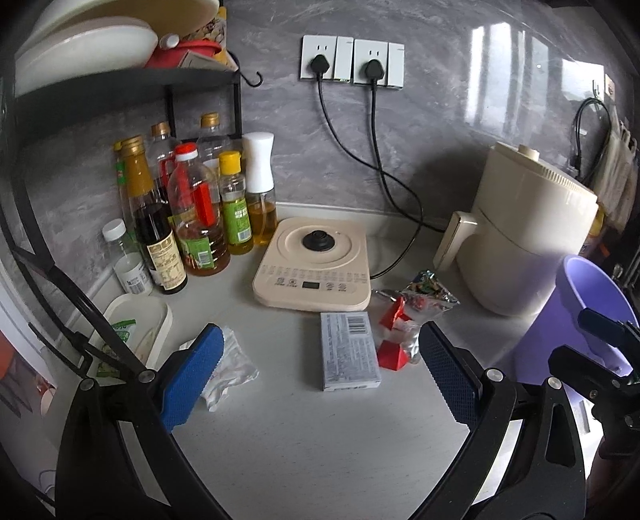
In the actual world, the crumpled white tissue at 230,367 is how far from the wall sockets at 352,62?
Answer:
Approx. 0.493 m.
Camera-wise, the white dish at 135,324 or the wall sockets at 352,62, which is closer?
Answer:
The white dish.
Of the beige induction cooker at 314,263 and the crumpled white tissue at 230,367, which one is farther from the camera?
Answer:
The beige induction cooker.
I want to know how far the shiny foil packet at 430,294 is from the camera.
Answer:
Approx. 0.325 m.
